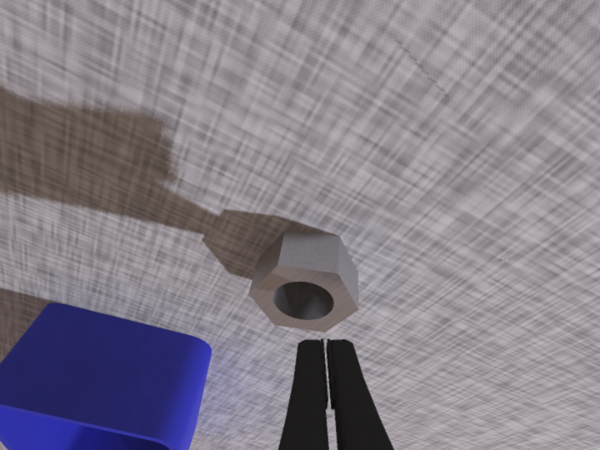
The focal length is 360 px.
Estimate how far the tray located at (101,384) lies from the surface at (140,193) in the physical scene.

Approximately 3 in.

Is the surface at (132,21) in front of the tray located at (101,384), as seen from the camera? (Y/N)

Y.

How far off is the nut located at (309,266) from whoever took this picture?

Approximately 4 in.

